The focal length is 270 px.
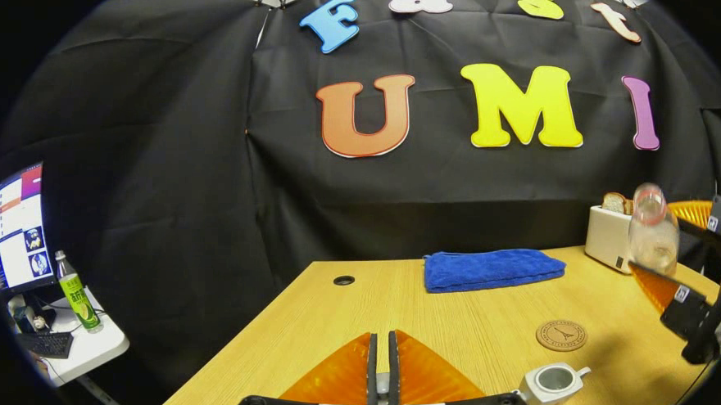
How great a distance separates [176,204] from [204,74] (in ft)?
1.580

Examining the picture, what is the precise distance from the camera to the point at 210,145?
69.1 centimetres

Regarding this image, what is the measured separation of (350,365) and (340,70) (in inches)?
36.22

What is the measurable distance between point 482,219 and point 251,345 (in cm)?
63.3

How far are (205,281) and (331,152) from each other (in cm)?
57.0

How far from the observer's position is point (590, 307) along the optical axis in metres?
0.306

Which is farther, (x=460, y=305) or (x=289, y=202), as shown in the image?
(x=289, y=202)

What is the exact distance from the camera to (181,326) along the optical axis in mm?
528

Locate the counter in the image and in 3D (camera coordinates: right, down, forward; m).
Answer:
(437, 329), at (0.121, 0.230, 0.360)

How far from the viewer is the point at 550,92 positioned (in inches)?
21.78

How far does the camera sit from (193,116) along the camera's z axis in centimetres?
63.6

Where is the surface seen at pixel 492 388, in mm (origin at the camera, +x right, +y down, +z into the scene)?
(151, 248, 206)

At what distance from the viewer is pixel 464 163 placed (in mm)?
659

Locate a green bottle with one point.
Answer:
(75, 302)

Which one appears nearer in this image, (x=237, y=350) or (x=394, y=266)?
(x=237, y=350)

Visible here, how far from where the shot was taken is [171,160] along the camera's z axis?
580 millimetres

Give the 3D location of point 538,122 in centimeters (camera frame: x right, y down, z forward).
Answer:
(48.5, -27.2, 57.9)

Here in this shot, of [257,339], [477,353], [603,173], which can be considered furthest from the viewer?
[603,173]

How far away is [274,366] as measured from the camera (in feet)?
0.934
